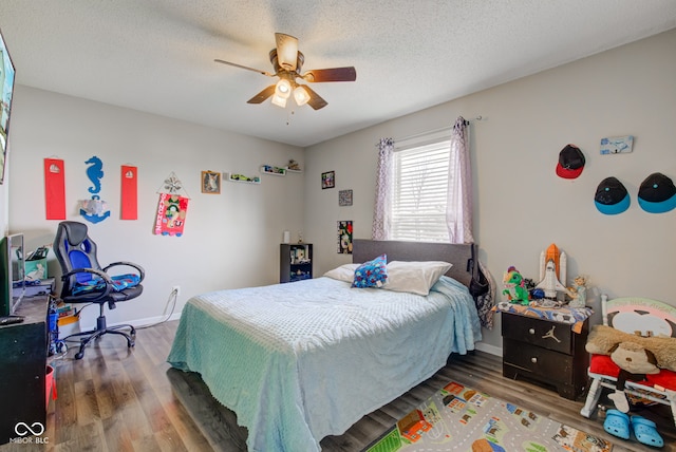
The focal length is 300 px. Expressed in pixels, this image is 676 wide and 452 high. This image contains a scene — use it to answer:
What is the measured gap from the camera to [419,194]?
352 centimetres

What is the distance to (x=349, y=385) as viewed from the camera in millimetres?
1705

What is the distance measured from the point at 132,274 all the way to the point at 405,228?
10.5 ft

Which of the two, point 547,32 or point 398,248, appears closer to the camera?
point 547,32

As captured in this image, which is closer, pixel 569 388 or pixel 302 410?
pixel 302 410

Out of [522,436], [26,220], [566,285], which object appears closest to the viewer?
[522,436]

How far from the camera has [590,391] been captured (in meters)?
1.98

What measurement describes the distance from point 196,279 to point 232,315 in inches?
93.2

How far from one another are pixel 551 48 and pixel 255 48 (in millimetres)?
2223

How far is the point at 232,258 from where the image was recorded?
14.4 feet

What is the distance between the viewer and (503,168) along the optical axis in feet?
9.37

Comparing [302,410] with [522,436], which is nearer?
[302,410]

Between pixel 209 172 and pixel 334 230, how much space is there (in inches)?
75.5

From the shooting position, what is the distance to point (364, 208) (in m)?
4.13

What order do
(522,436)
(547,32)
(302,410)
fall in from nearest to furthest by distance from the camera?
(302,410) → (522,436) → (547,32)

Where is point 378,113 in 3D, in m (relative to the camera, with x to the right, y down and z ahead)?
(0.48, -1.34, 3.62)

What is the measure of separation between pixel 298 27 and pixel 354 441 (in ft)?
8.56

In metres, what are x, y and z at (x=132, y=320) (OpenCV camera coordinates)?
(-2.42, 1.11, 3.59)

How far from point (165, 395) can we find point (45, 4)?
2.65 m

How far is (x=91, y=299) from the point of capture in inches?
110

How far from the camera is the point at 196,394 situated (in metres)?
2.17

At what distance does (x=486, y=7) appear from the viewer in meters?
1.86

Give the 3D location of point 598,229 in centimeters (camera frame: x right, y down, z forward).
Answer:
(200, 3, 234)
